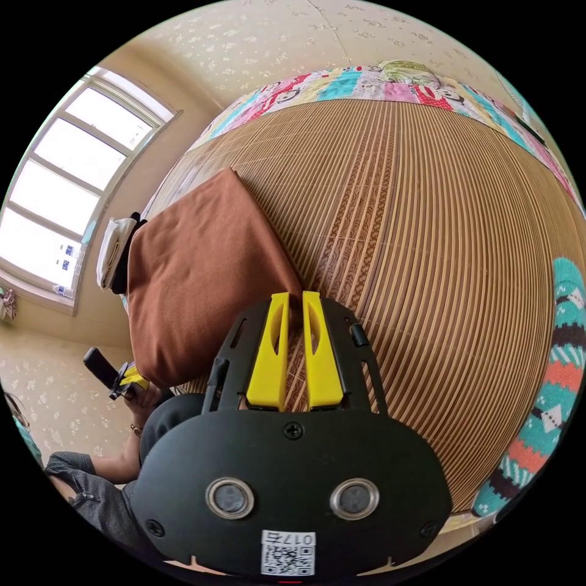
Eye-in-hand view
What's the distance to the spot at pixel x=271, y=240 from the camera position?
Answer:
0.194 meters
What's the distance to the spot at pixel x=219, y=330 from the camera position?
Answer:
0.185 meters
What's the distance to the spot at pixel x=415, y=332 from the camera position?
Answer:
0.138 meters
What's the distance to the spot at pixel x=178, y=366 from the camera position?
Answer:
0.193 meters
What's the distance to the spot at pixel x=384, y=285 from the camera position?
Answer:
0.163 meters
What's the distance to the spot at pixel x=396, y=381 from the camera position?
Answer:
0.136 meters
